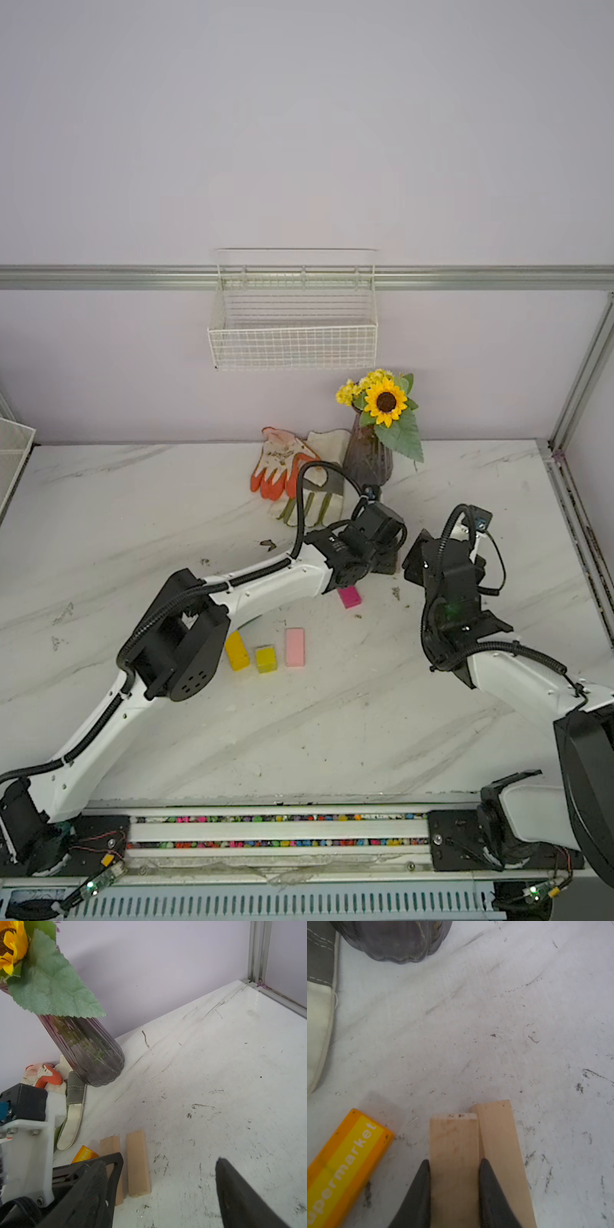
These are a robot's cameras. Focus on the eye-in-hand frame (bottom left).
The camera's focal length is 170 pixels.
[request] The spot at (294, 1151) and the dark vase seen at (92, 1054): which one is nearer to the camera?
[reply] spot at (294, 1151)
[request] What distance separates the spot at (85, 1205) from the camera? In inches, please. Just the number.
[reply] 2.9
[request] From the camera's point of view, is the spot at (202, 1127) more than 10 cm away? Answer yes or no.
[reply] yes
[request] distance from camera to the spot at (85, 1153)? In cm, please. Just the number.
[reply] 26.6
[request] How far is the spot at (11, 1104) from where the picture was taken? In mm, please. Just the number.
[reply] 147
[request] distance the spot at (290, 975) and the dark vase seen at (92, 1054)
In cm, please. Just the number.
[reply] 45.7
